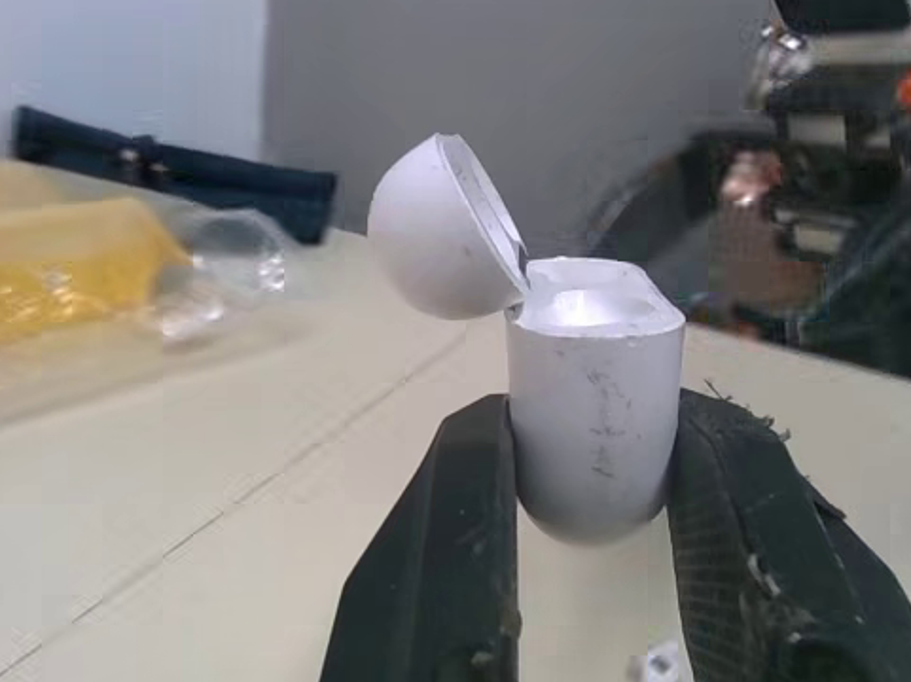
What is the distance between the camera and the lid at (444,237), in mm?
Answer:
It's roughly 84 mm from the lens.
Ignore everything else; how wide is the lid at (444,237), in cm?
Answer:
Just about 1.7 cm.
